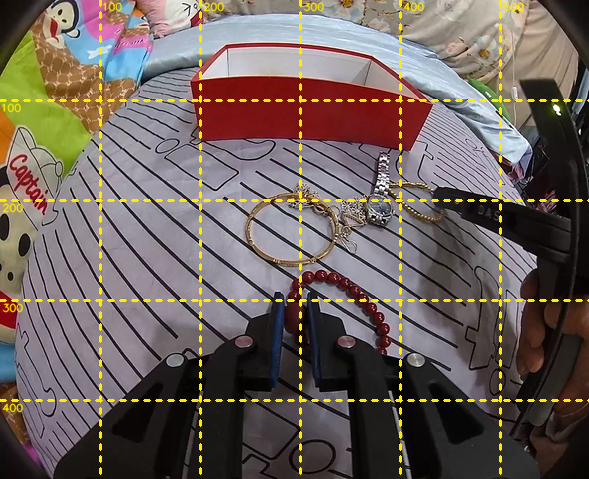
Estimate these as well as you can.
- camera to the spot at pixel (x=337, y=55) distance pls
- approximately 25.7 cm
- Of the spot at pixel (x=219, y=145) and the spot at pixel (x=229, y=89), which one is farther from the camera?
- the spot at pixel (x=219, y=145)
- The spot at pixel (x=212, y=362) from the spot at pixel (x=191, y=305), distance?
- approximately 7.1 cm
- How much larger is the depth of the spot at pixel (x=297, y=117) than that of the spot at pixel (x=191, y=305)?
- approximately 6.2 cm
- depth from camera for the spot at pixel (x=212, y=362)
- approximately 6.0 cm
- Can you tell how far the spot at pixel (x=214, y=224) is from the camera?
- approximately 15.0 cm
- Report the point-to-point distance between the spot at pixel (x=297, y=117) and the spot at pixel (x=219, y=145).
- approximately 7.7 cm
